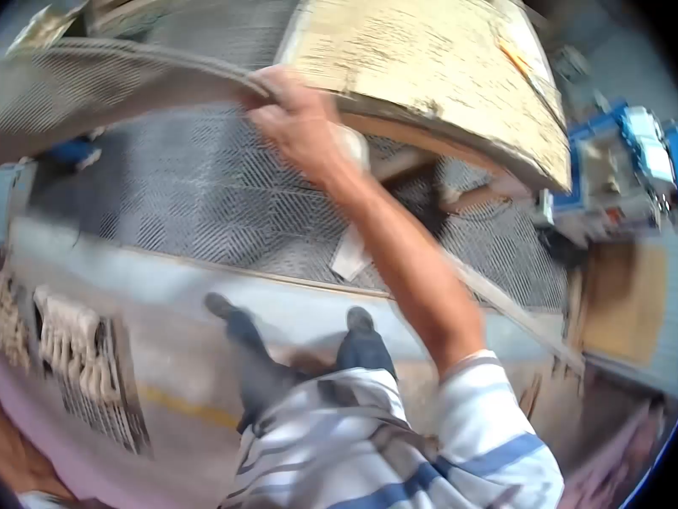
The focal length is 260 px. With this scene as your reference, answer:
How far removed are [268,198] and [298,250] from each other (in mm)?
290

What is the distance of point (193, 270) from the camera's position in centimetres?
114.2

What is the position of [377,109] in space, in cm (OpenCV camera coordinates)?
(8.5, -29.7, 47.4)

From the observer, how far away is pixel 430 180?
126.2 centimetres

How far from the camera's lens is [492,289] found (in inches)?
50.06

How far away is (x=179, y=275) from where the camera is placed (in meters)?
1.121

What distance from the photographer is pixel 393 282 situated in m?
0.255

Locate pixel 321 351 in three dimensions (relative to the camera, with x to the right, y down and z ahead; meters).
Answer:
(-0.061, 0.353, 0.903)

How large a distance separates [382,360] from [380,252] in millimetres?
466

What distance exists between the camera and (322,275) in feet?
4.052

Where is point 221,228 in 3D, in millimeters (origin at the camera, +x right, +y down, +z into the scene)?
(-573, -128, 1172)

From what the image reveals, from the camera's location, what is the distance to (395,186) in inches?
49.81

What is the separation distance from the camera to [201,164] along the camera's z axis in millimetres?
1162

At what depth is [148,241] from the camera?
1.134m

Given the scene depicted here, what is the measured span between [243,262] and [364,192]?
1.083 meters
